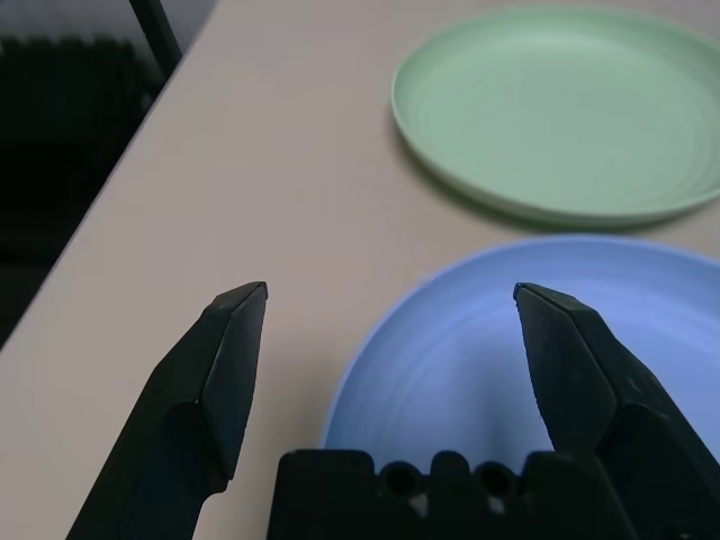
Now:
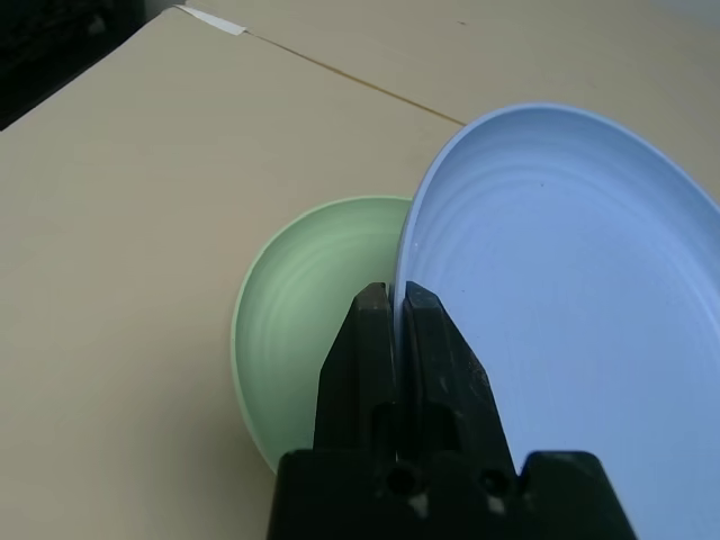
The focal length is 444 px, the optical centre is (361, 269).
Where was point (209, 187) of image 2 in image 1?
[324, 78]
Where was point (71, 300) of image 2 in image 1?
[264, 173]
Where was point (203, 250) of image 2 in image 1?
[343, 115]
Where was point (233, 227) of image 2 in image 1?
[358, 95]
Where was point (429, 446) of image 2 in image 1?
on the gripper
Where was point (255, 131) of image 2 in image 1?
[339, 33]
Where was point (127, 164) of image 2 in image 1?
[255, 86]
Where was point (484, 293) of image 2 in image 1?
out of view
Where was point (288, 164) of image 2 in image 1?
[378, 44]
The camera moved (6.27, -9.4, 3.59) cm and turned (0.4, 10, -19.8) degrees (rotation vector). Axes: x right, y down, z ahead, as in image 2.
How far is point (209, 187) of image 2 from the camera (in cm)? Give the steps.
In image 1: (324, 78)
Lens distortion: small
Corrected for the turn = (324, 78) rotated by (-0.4, -10, 19.8) degrees = (314, 64)
Parallax in y = 64 - 187 = -123 px
Pixels from centre = 64 - 269 = -205 px
Depth = (focal length * move down - pixels from centre * move ahead) / parallax = (444 * (-9.4) - (-205) * 3.59) / (-123) = (-4173.6 - (-735.95)) / (-123) = -3437.65 / (-123) = 27.9 cm
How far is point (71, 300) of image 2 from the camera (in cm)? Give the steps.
In image 1: (264, 173)
Lens distortion: small
Corrected for the turn = (264, 173) rotated by (-0.4, -10, 19.8) degrees = (221, 130)
Parallax in y = 130 - 300 = -170 px
Pixels from centre = 130 - 269 = -139 px
Depth = (focal length * move down - pixels from centre * move ahead) / parallax = (444 * (-9.4) - (-139) * 3.59) / (-170) = (-4173.6 - (-499.01)) / (-170) = -3674.59 / (-170) = 21.6 cm
